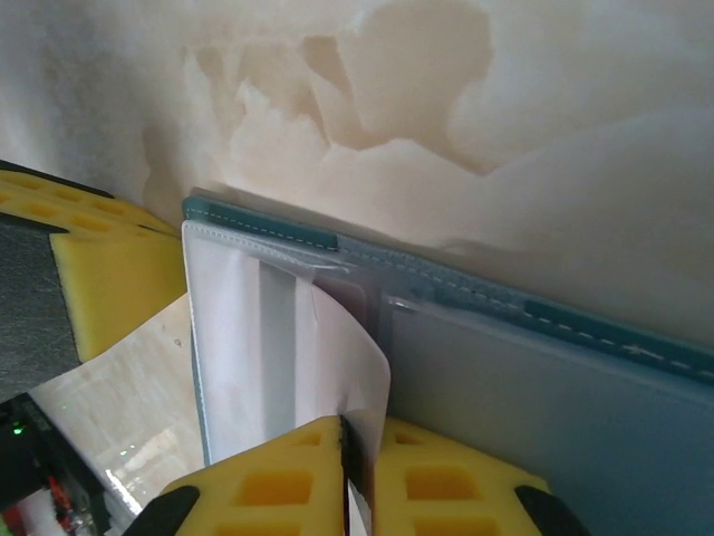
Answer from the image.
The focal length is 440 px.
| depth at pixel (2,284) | 10 cm |
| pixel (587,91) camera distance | 6 cm |
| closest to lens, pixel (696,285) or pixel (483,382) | pixel (696,285) |
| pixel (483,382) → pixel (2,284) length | 11 cm |
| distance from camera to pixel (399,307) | 9 cm |
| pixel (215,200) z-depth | 12 cm |
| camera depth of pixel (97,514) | 32 cm |
